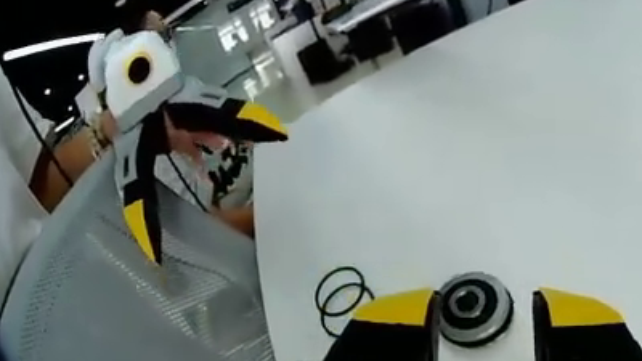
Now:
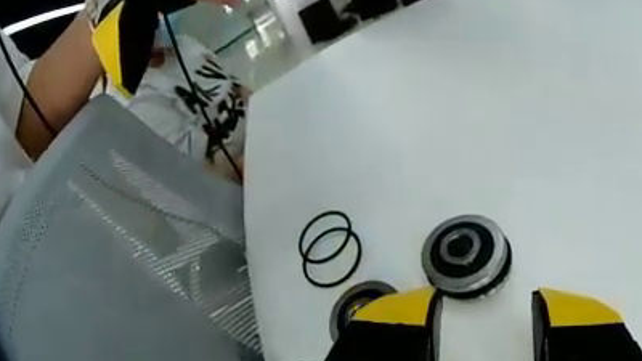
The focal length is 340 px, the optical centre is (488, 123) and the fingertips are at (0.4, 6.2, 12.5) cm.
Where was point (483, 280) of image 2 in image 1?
[489, 330]
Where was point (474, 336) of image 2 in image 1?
out of view
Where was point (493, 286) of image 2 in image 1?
[498, 334]
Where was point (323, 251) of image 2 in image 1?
[339, 305]
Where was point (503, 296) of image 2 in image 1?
[507, 341]
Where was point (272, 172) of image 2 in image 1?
[282, 226]
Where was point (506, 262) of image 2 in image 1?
[509, 313]
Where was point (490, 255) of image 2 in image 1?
[494, 309]
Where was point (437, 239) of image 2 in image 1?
[446, 295]
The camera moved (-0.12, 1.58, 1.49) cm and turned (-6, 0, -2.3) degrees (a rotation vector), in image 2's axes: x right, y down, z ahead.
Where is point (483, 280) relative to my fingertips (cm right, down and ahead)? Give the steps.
In image 1: (489, 330)
Lens distortion: too large to triangulate
Estimated depth ~ 13.7 cm
Right of the camera ~ -0.2 cm
Down from the camera ~ 6.9 cm
From the fingertips = (right, down, depth) - fingertips = (-0.2, 6.9, 13.7) - (0.4, 6.2, 12.5) = (-0.6, 0.7, 1.2) cm
Between the fingers? maybe
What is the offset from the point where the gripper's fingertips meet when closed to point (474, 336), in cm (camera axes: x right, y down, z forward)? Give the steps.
In image 1: out of view, so can't triangulate
Estimated depth ~ 13.2 cm
Right of the camera ~ -0.6 cm
Down from the camera ~ 9.6 cm
From the fingertips = (right, down, depth) - fingertips = (-0.6, 9.6, 13.2) - (0.4, 6.2, 12.5) = (-1.0, 3.4, 0.7) cm
Between the fingers? no
